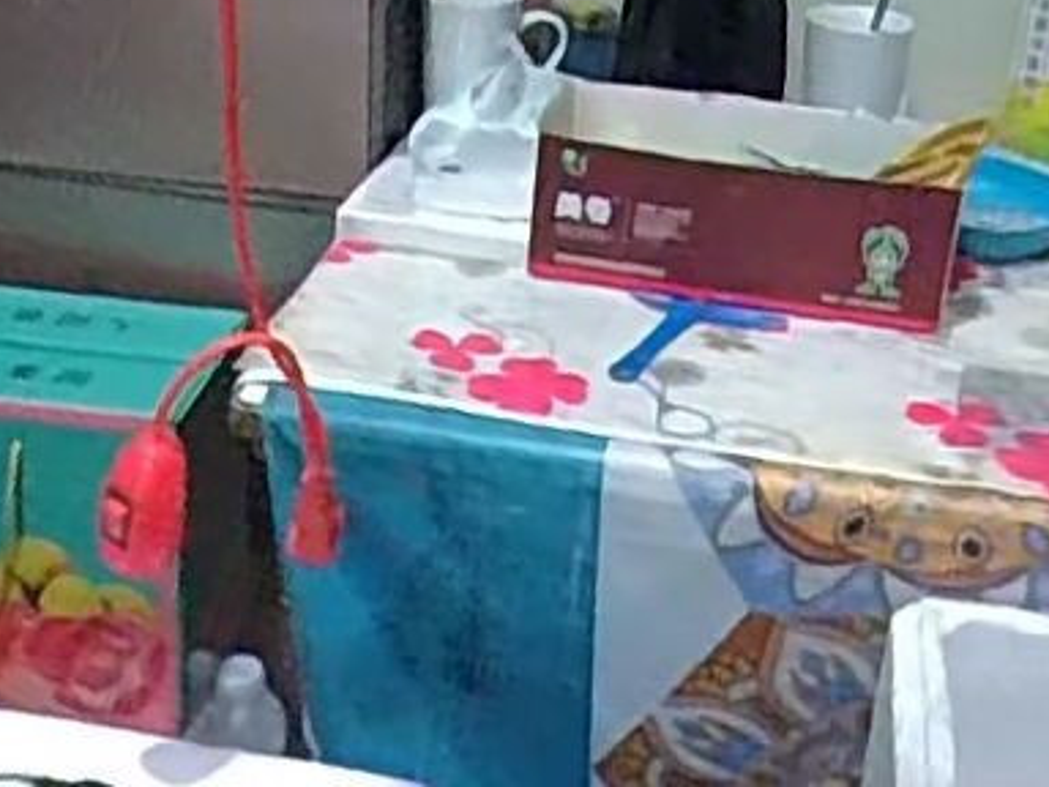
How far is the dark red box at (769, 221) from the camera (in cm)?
94.9
